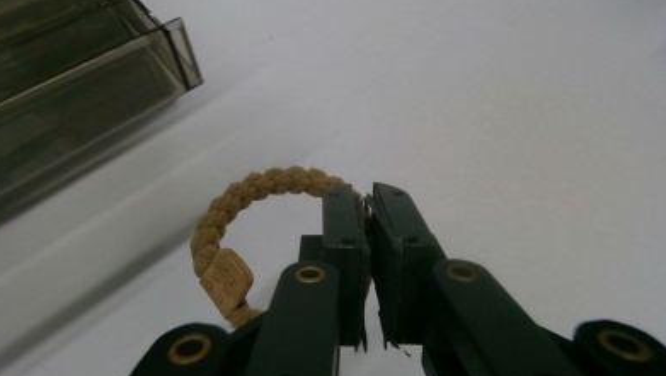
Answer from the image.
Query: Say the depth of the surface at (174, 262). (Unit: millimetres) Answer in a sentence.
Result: Looking through the camera, the surface at (174, 262) is about 180 millimetres away.
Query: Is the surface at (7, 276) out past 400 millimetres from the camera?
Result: nope
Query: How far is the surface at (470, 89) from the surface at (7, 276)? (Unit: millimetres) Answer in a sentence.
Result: In the real scene, the surface at (470, 89) and the surface at (7, 276) are separated by 277 millimetres, point to point.
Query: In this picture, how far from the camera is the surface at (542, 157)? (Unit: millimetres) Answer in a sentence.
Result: Relative to the camera, the surface at (542, 157) sits at a depth of 219 millimetres.
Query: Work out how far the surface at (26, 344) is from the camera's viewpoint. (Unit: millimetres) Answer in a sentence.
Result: The image puts the surface at (26, 344) at a depth of 159 millimetres.
